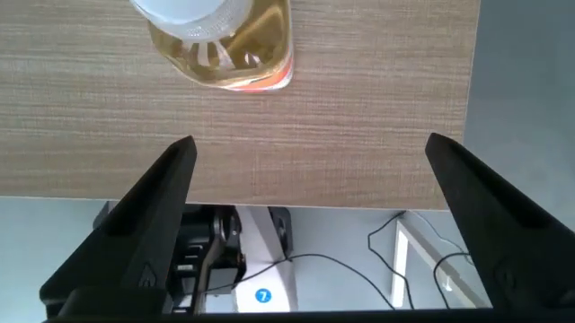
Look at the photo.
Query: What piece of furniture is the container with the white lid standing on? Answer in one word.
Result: Table
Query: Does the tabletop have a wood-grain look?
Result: Yes, it does
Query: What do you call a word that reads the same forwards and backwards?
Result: A word that reads the same in both directions is called a palindrome.
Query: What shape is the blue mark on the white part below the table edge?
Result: Round, like a circle
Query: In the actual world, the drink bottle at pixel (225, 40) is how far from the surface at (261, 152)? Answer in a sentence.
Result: It comes to 7 inches.
